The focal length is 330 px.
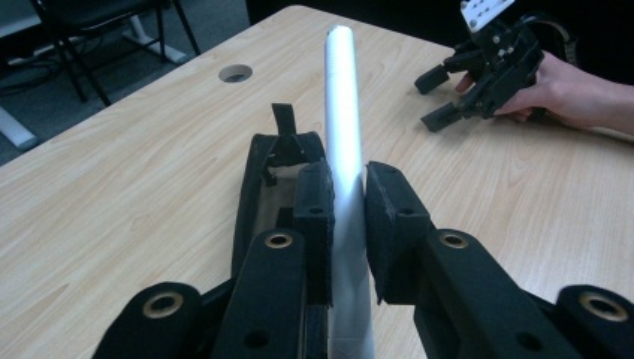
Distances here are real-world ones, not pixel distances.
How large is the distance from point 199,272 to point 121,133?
8.93 inches

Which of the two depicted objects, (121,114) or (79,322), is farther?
(121,114)

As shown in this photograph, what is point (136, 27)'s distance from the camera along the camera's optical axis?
1642 mm

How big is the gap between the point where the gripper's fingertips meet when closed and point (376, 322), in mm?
175

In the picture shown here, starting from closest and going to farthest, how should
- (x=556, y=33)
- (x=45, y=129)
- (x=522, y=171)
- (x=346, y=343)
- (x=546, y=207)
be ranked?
(x=346, y=343) → (x=546, y=207) → (x=522, y=171) → (x=556, y=33) → (x=45, y=129)

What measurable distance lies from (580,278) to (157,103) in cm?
50.1

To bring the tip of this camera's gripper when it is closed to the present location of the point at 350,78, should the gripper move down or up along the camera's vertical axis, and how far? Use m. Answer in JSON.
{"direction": "up", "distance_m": 0.049}

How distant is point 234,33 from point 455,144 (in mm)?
1681

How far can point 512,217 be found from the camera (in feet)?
1.019

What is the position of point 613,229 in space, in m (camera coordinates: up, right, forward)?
(-0.047, 0.278, 0.302)

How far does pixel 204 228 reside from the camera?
0.307m

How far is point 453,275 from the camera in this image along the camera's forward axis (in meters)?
0.062

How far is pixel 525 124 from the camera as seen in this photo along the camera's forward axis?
1.305 ft

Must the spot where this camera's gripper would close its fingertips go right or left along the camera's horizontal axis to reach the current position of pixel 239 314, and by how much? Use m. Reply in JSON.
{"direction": "left", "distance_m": 0.022}

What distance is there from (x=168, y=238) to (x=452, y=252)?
0.944ft

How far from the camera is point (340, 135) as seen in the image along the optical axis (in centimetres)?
11.6

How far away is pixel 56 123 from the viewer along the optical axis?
1.321 meters

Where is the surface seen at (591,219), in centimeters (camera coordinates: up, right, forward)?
(-3.8, 26.4, 30.9)

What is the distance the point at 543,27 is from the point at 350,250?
45.4cm

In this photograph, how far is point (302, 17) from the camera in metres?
0.595

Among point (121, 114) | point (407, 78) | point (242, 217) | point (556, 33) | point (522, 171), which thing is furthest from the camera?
point (407, 78)

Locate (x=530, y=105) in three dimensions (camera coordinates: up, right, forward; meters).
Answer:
(0.080, 0.229, 0.346)

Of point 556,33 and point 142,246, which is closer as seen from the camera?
point 142,246

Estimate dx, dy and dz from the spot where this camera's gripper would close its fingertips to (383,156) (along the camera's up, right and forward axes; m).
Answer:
(0.034, 0.065, 0.251)

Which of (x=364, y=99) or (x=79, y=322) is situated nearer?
(x=79, y=322)

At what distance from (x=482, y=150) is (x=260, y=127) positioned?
0.261m

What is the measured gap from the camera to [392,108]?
1.380ft
